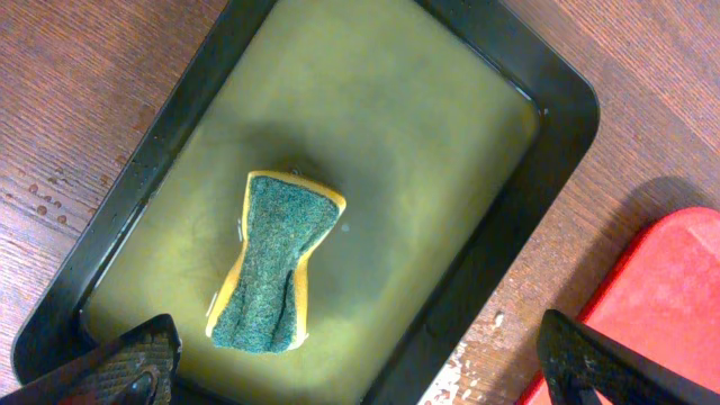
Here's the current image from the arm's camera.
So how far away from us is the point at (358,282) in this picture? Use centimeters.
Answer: approx. 22.7 cm
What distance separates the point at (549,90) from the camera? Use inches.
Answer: approx. 8.4 in
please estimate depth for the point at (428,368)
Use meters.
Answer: approx. 0.208 m
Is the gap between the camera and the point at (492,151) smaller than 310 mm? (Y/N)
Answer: Y
